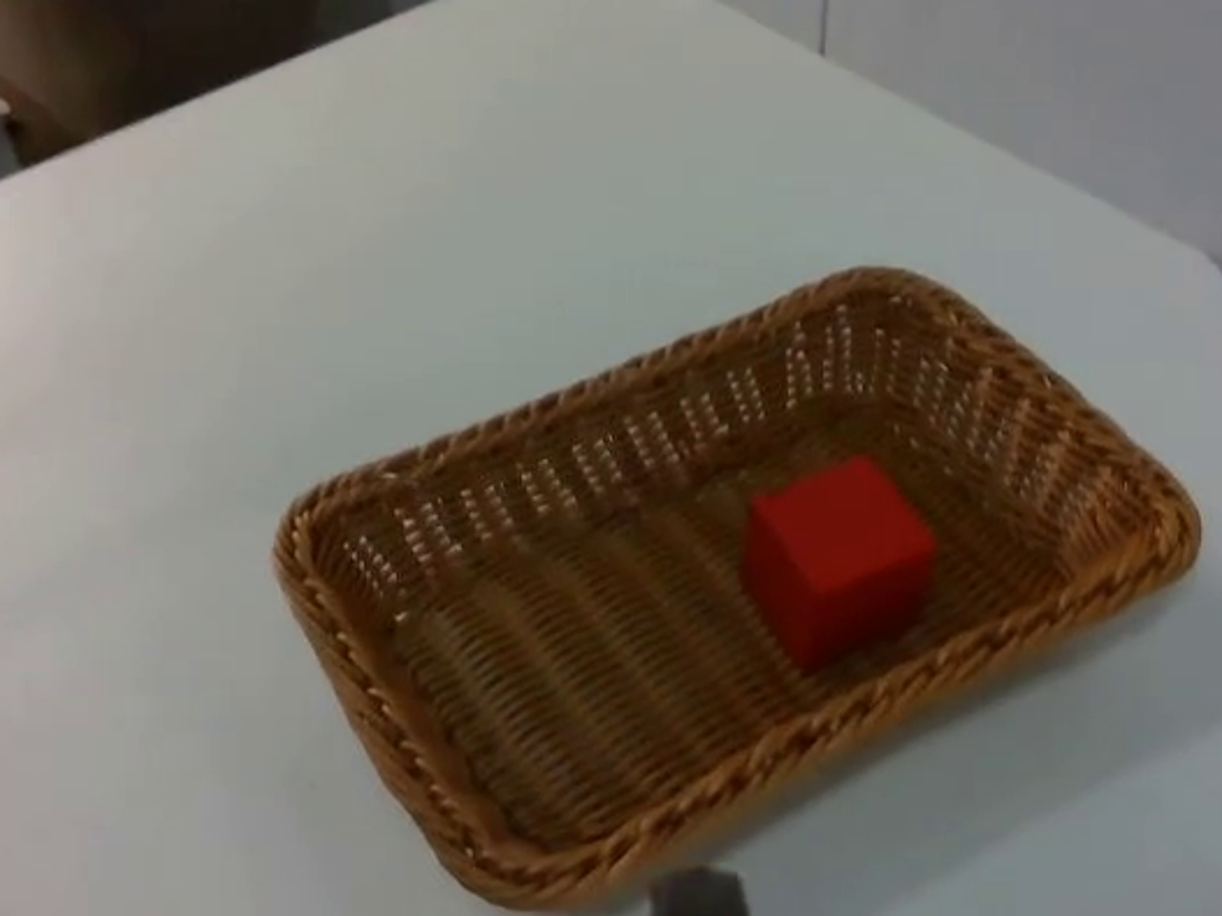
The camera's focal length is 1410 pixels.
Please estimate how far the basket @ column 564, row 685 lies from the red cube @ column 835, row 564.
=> 111 mm
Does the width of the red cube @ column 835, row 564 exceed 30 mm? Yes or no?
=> Yes
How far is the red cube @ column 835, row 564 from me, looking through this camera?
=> 490 mm
